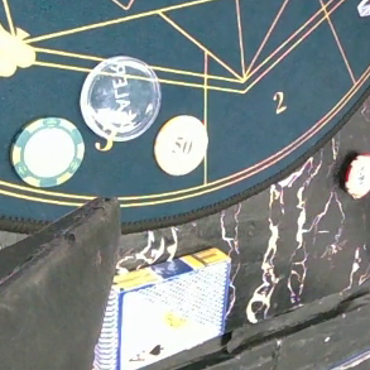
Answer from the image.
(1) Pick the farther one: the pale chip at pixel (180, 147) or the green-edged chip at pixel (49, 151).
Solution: The pale chip
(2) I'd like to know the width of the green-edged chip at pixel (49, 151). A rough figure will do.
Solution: 0.04 meters
